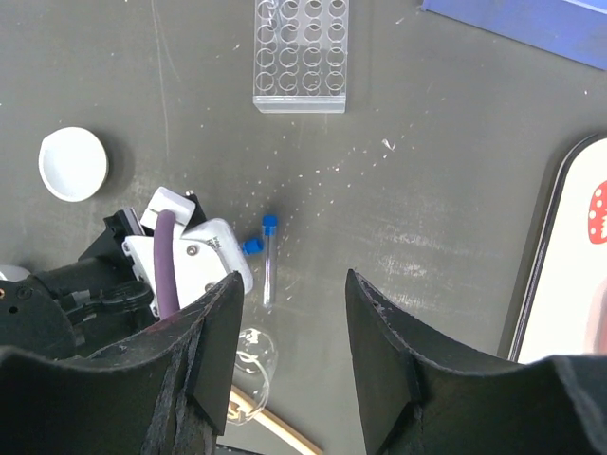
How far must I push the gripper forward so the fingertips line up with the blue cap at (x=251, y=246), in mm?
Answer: 122 millimeters
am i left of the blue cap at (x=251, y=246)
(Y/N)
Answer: N
